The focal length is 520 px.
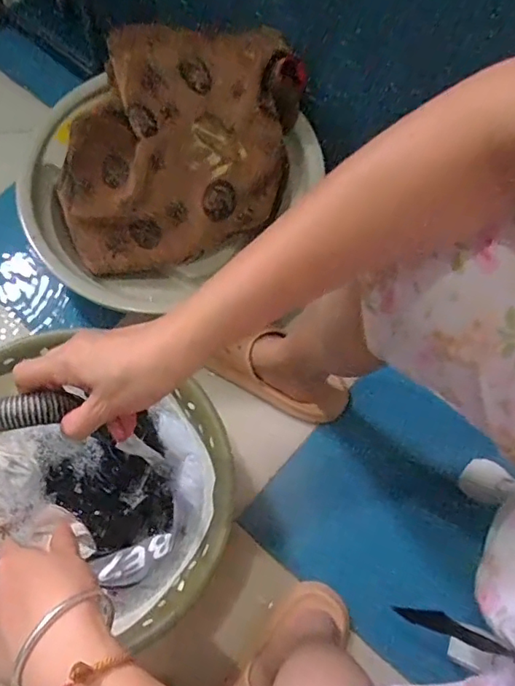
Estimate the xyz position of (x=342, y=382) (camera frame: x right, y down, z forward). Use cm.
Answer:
(10.8, 5.7, 74.9)

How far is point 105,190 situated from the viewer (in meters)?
0.765

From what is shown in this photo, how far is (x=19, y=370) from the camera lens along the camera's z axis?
0.328 meters

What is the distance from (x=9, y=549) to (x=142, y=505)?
319mm

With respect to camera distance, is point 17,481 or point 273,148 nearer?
point 17,481

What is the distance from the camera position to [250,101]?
0.732 m

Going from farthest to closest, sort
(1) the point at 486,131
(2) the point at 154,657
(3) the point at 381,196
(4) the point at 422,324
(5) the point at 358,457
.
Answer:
(5) the point at 358,457 > (2) the point at 154,657 > (4) the point at 422,324 > (3) the point at 381,196 > (1) the point at 486,131

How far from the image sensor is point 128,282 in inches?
31.62

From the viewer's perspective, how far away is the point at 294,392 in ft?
2.457

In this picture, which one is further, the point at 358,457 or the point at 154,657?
the point at 358,457

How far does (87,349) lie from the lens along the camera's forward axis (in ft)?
1.074

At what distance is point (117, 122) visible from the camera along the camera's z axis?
2.524ft

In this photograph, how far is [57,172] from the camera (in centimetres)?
76.4

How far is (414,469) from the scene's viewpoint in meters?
0.751

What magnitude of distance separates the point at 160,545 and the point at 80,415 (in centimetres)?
33.5

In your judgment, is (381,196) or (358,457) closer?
(381,196)

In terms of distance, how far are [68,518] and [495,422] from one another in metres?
0.471

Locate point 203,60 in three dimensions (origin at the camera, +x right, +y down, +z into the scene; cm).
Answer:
(-8.3, -39.0, 73.6)

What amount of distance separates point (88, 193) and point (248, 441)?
0.440 meters

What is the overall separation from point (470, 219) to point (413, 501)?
1.692ft

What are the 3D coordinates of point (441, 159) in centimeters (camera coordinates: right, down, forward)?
(9.2, -9.6, 30.2)

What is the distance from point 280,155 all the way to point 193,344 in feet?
1.764

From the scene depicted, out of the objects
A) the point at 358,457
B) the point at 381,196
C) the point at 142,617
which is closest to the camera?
the point at 381,196
